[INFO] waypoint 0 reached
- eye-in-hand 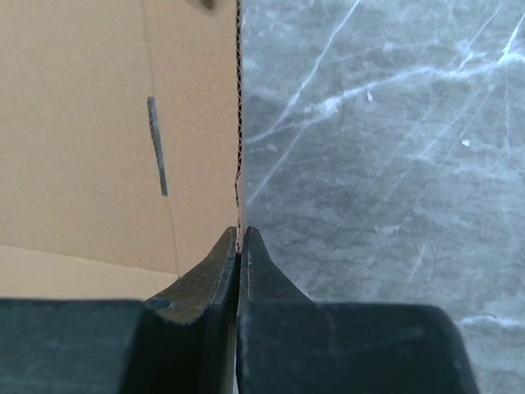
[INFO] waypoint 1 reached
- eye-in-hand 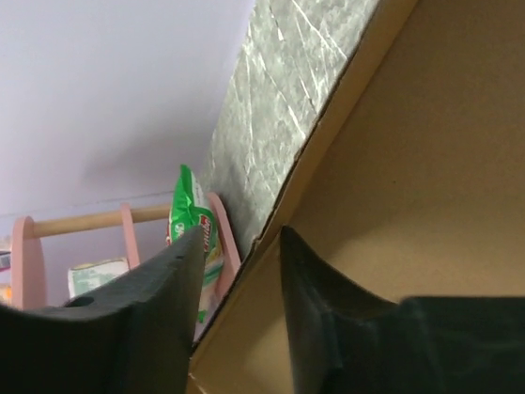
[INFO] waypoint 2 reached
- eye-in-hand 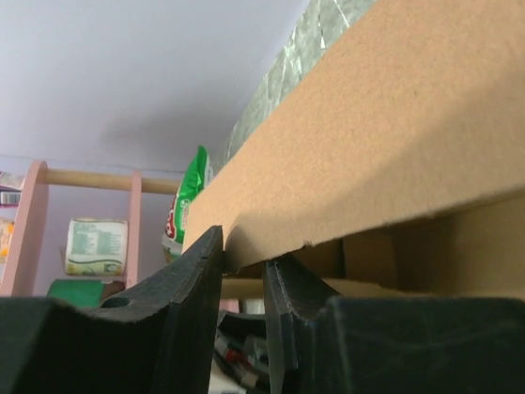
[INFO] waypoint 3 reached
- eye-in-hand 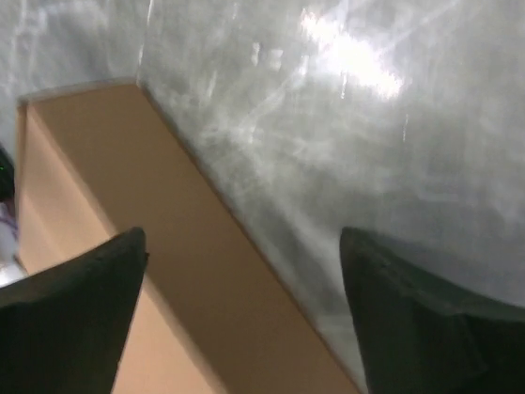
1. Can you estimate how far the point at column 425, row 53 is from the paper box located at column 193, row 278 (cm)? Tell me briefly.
12.6 cm
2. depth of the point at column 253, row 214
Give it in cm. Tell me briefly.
It's 18.9 cm away.
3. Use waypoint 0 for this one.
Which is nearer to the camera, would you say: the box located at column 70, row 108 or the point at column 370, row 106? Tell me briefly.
The box located at column 70, row 108 is the nearer one.
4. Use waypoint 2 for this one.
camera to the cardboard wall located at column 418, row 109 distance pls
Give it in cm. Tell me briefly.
About 8.1 cm from the camera.
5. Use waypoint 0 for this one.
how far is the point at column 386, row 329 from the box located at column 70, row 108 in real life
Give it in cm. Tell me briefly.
It's about 22.4 cm.
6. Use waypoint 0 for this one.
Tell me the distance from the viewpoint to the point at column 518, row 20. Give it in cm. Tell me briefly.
Somewhere near 27.8 cm.
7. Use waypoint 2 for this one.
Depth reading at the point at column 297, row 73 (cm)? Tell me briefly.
The camera is 53.0 cm from the point at column 297, row 73.
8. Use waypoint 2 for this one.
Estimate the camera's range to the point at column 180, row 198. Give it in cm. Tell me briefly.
Roughly 61.3 cm from the viewpoint.
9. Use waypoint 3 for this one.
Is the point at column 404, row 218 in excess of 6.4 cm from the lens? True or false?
True.
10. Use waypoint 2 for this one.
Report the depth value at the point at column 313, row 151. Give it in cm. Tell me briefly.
Maybe 11.5 cm.
